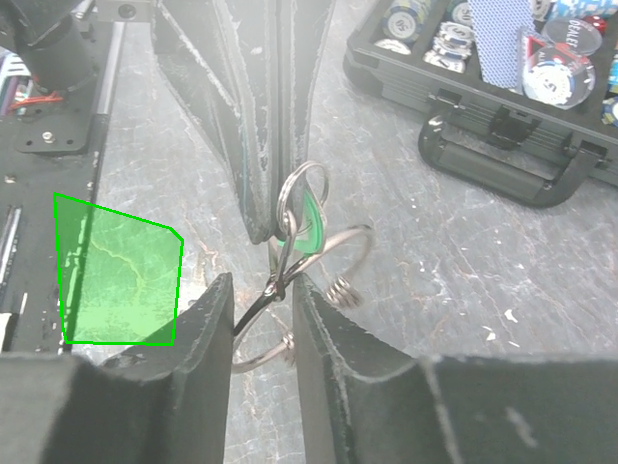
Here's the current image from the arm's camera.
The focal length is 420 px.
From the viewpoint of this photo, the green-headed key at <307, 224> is 129 mm away.
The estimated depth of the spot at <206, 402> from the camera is 78 mm.
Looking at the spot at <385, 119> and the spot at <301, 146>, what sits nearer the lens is the spot at <301, 146>.
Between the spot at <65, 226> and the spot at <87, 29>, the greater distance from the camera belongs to the spot at <87, 29>.
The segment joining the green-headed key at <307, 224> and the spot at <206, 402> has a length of 65 mm.
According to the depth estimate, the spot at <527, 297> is 358 mm from the camera.
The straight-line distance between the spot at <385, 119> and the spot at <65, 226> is 322 mm.
